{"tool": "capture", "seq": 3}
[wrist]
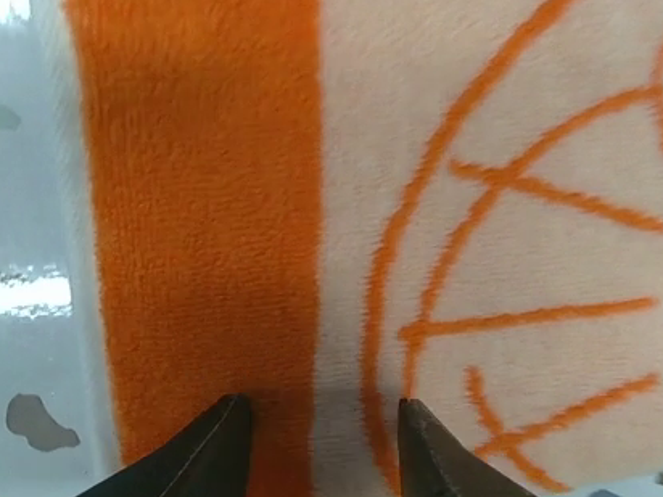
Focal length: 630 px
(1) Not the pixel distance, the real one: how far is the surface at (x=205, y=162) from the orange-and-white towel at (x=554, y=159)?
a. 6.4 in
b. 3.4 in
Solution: b
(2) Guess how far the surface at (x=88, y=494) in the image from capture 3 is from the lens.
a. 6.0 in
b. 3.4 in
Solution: b
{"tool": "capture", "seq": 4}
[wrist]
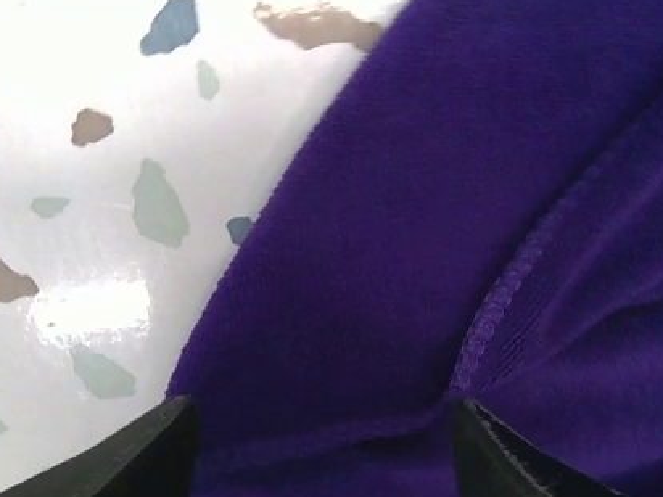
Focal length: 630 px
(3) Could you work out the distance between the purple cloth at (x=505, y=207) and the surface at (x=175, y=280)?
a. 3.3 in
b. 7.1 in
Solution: a
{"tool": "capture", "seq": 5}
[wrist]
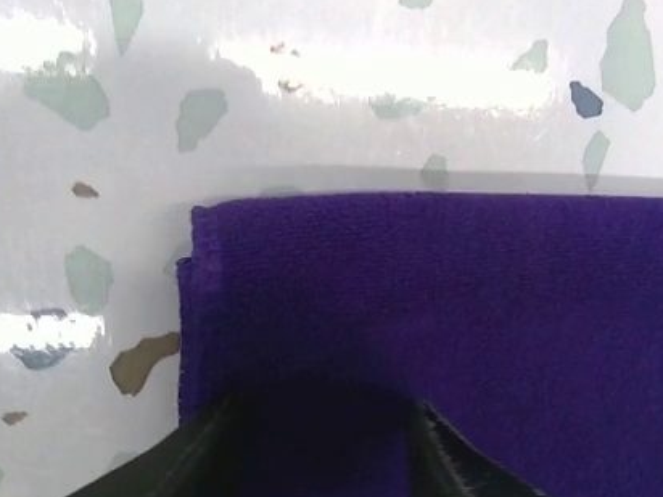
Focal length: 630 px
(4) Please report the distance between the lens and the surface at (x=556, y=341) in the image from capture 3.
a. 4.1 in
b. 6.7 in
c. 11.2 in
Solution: b
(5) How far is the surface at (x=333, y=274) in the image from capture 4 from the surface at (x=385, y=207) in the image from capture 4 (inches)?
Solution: 0.8 in
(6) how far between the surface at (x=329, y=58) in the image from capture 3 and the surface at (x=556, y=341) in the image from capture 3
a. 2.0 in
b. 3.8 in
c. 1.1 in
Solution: b
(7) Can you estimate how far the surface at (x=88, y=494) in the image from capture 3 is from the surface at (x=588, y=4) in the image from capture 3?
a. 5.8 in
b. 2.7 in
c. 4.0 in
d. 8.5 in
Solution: a
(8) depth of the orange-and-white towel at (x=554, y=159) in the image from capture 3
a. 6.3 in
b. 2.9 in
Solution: a
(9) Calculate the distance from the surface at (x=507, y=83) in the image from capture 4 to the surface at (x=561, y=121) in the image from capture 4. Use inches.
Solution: 0.7 in
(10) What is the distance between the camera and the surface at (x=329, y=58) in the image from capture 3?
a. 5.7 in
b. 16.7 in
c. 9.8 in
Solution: a
